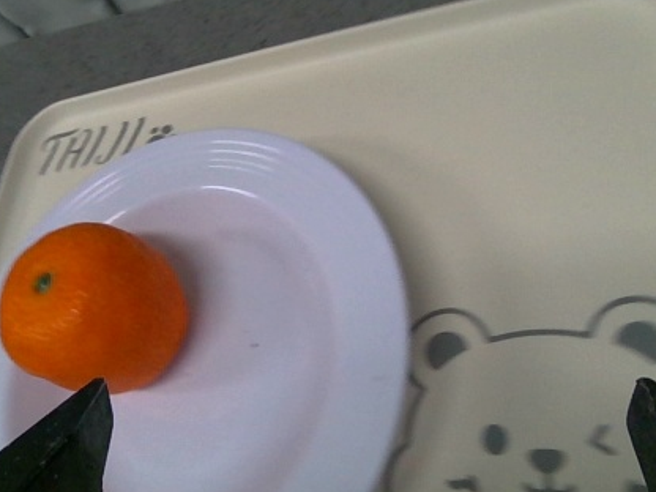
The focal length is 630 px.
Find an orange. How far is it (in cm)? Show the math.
Location: (92, 301)
Opposite edges: (8, 273), (180, 344)
Apparent span = sqrt((180 - 8)**2 + (344 - 273)**2) = 186 px
Actual span ~ 7.7 cm
Depth = focal length * actual span / apparent span = 630 * 7.7 / 186 = 26.1 cm
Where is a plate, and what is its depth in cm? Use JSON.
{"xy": [246, 461], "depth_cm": 25.6}
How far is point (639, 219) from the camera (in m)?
0.236
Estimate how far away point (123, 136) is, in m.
0.387
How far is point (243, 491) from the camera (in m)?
0.247
